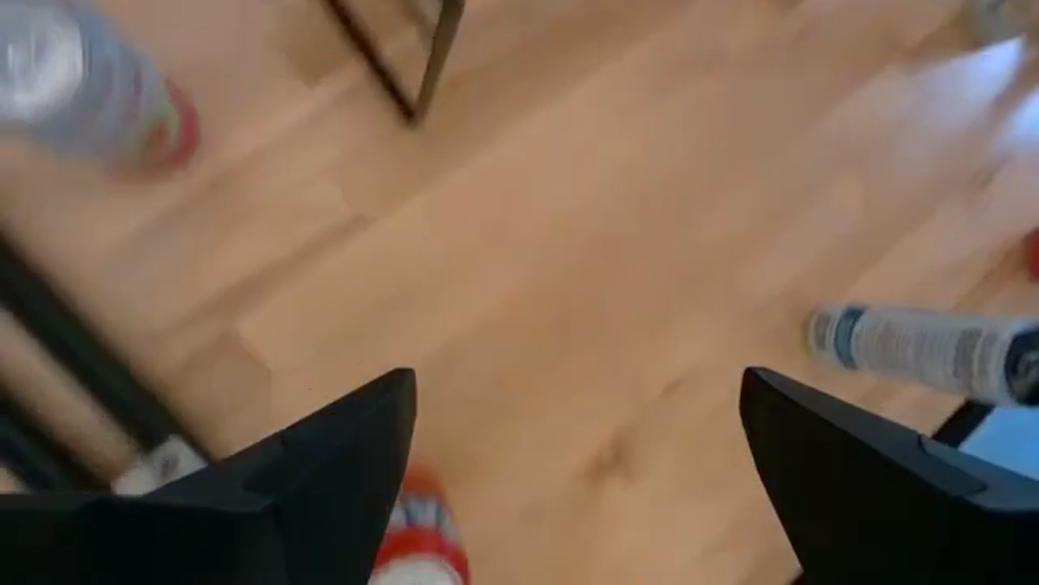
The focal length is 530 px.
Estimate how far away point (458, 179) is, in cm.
37.0
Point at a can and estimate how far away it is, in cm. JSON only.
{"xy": [968, 355], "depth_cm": 33.4}
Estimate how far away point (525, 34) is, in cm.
37.6
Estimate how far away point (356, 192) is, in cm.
35.1
